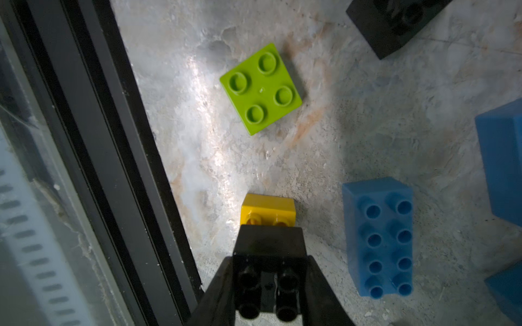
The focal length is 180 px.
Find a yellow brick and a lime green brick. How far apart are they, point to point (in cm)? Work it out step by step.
Yellow brick: at (263, 209), depth ≈ 10.5 cm
Lime green brick: at (258, 85), depth ≈ 8.9 cm
Offset in the image plane ≈ 6.0 cm
Depth offset = 10.5 - 8.9 = 1.6 cm
Distance = sqrt(offset in the image plane^2 + depth offset^2) = sqrt(6.0^2 + 1.6^2) = 6.2 cm
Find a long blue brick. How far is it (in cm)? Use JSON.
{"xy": [378, 201], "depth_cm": 10.0}
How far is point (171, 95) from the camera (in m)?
0.11
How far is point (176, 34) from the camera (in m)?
0.10
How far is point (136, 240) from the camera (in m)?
0.13
